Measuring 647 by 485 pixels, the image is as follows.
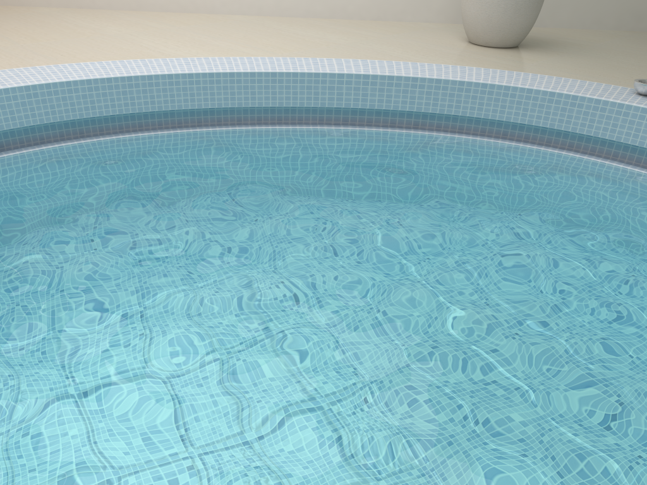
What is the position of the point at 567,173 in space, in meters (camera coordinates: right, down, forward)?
(1.26, -0.36, 2.91)

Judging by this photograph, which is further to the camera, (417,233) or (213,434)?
(417,233)

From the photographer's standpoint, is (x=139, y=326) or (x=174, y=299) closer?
(x=139, y=326)

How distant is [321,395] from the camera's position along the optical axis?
150 cm

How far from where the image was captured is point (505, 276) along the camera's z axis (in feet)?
6.71

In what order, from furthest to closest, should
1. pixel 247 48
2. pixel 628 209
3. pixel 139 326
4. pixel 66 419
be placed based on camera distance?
pixel 247 48, pixel 628 209, pixel 139 326, pixel 66 419

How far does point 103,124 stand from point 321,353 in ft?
7.04

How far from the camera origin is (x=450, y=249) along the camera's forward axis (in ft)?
7.19

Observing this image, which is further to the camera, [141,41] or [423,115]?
[141,41]

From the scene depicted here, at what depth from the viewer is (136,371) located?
5.10 ft

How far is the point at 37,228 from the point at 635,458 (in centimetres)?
214

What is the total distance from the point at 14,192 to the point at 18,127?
1.97ft

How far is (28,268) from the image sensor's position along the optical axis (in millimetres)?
1966

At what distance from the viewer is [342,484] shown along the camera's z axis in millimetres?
1270

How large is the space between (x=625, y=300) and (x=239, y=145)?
2015 mm

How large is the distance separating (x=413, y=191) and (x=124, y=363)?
1571mm

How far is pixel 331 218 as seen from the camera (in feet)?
7.79

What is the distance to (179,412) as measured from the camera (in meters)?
1.43

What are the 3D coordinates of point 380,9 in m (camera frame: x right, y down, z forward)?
(0.53, -2.19, 5.26)

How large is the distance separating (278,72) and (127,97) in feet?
2.75

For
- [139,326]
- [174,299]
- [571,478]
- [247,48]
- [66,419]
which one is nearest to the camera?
[571,478]

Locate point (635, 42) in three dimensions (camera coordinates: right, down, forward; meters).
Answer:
(2.71, -1.74, 4.86)

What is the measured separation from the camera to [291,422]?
55.8 inches
